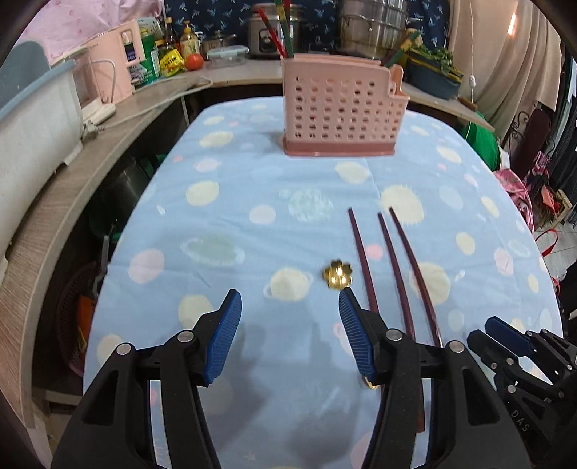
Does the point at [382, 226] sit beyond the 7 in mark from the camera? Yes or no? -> Yes.
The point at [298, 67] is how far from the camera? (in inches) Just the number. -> 8.3
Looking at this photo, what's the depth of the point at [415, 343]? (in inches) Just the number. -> 2.6
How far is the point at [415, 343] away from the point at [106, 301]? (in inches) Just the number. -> 10.8
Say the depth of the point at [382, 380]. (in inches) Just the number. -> 2.4
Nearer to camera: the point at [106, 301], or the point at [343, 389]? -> point at [343, 389]
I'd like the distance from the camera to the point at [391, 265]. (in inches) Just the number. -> 8.3
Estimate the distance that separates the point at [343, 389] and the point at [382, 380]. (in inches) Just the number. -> 4.3
